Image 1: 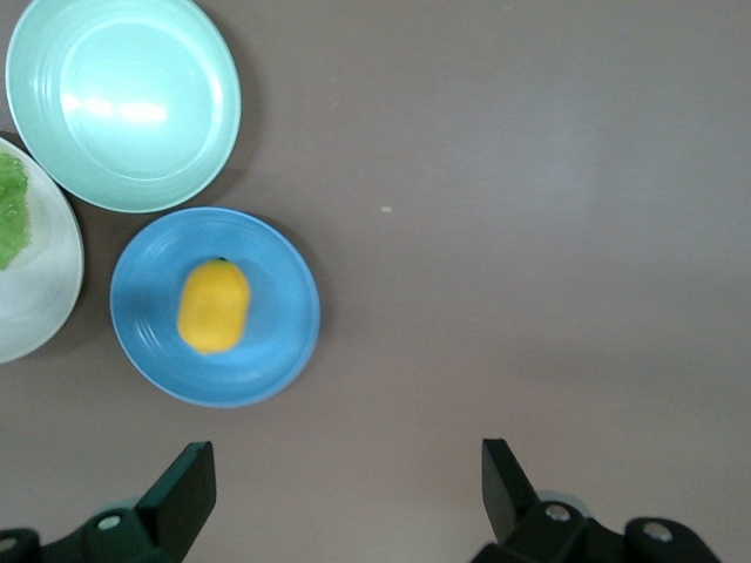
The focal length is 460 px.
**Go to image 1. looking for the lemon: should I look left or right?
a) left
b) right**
a

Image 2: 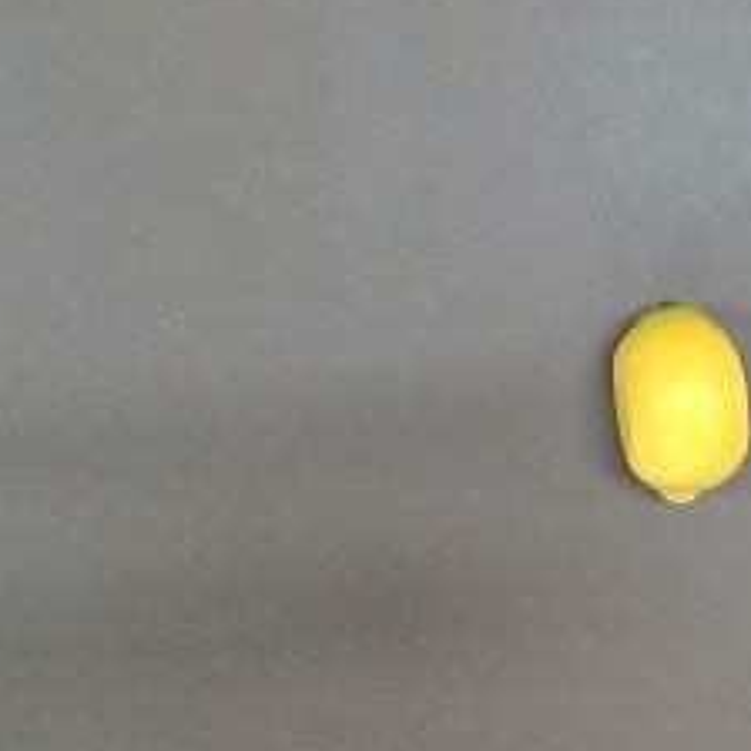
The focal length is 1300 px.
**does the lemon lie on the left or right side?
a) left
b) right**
b

